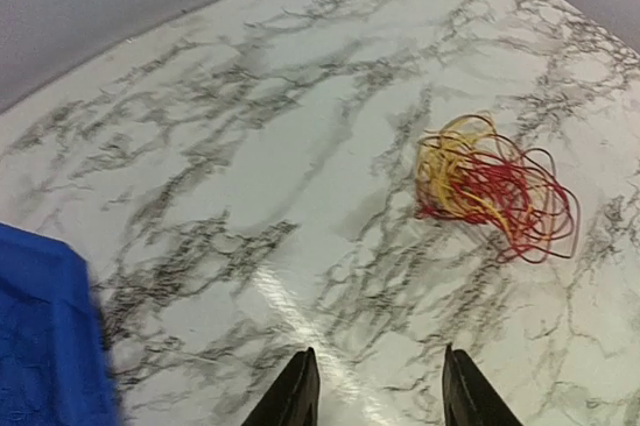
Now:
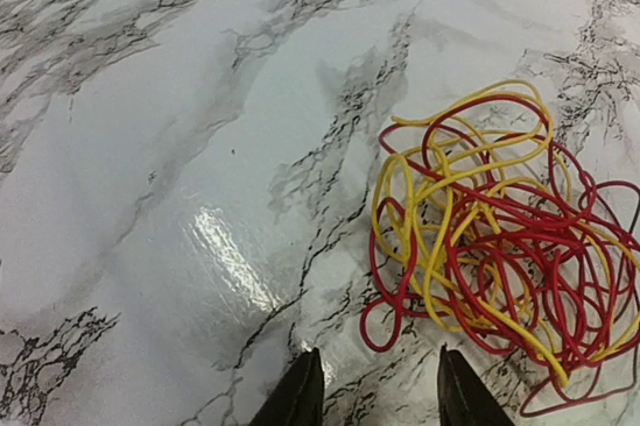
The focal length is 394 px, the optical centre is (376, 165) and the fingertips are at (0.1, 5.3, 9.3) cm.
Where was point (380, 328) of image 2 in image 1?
[424, 223]
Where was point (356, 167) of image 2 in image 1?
[407, 156]
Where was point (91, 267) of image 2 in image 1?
[283, 203]
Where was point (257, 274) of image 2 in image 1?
[365, 201]
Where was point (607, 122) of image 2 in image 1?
[552, 130]
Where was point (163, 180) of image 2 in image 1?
[317, 165]
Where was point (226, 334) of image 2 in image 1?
[353, 226]
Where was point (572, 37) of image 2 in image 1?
[531, 84]
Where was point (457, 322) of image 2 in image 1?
[461, 222]
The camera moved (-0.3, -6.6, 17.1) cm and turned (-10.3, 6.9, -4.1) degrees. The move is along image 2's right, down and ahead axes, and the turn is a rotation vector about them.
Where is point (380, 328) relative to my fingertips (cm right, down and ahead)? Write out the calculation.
Match in image 1: (424, 223)
Lens distortion: small
Corrected for the turn = (424, 223) rotated by (10.3, -6.9, 4.1) degrees = (374, 153)
Parallax in y = 153 − 328 = -175 px
Pixels from centre = 153 − 165 = -12 px
Depth = (focal length × move down − pixels from centre × move ahead) / parallax = (394 × (-6.6) − (-12) × 17.1) / (-175) = (-2600.4 − (-205.2)) / (-175) = -2395.2 / (-175) = 13.7 cm
Right of the camera ≈ 0.1 cm
Down from the camera ≈ 6.0 cm
Offset = (right, down, depth) − fingertips = (0.1, 6.0, 13.7) − (0.1, 5.3, 9.3) = (0.0, 0.7, 4.4) cm
Would closing now pinch that exact spot? no
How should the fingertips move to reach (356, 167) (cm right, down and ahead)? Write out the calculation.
Match in image 1: (407, 156)
Lens distortion: small
Corrected for the turn = (407, 156) rotated by (10.3, -6.9, 4.1) degrees = (363, 85)
Parallax in y = 85 − 167 = -82 px
Pixels from centre = 85 − 165 = -80 px
Depth = (focal length × move down − pixels from centre × move ahead) / parallax = (394 × (-6.6) − (-80) × 17.1) / (-82) = (-2600.4 − (-1368)) / (-82) = -1232.4 / (-82) = 15.0 cm
Right of the camera = (x − centre x) × depth / focal length = (356 − 376) × 15.0 / 394 = -0.8 cm
Down from the camera = (y − centre y) × depth / focal length = (167 − 165) × 15.0 / 394 = 0.1 cm
Offset = (right, down, depth) − fingertips = (-0.8, 0.1, 15.0) − (0.1, 5.3, 9.3) = (-0.9, -5.2, 5.7) cm
Would closing now pinch that exact spot? no
